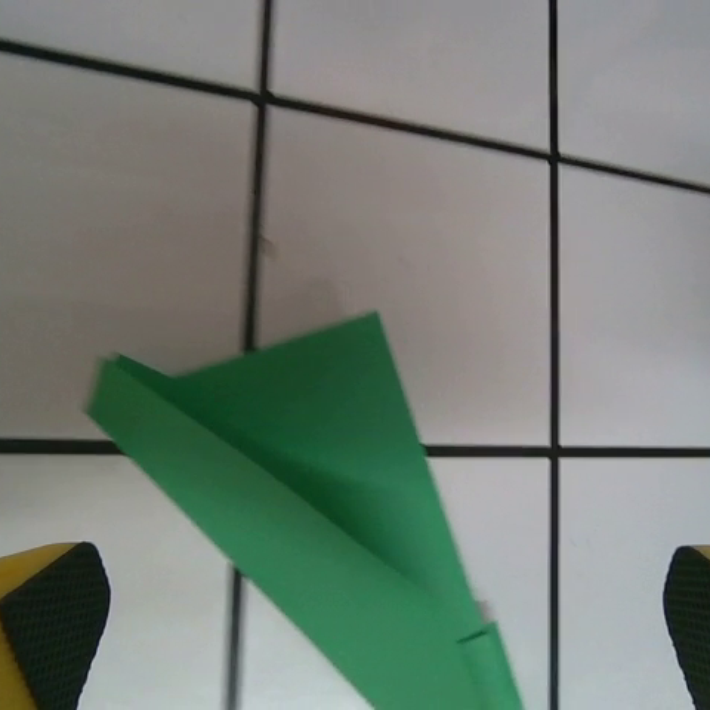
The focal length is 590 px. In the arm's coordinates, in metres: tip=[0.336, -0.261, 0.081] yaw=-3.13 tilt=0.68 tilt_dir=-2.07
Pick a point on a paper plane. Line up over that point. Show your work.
Paper plane: at (329, 490)
Going straight down, the gripper lands at: (292, 514)
Offset right in the picture ≈ 0.010 m
Offset up in the picture ≈ 0.006 m
Picture right, in the arm's axes = (cos(yaw), sin(yaw)) = (cos(-3.13), sin(-3.13)) = (-1.000, -0.012)
Picture up, in the arm's axes = (-sin(yaw), cos(yaw)) = (0.012, -1.000)
Move = offset right × picture right + offset up × picture up = 0.010 × (-1.000, -0.012) + 0.006 × (0.012, -1.000) = (-0.010, -0.006) m
Target = tip + move = (0.336, -0.261) + (-0.010, -0.006) = (0.326, -0.267) m
Distance to move = √((-0.010)² + (-0.006)²) = 0.012 m
Lined up to begin with (within 0.02 m)? 0.012 < 0.02, so yes
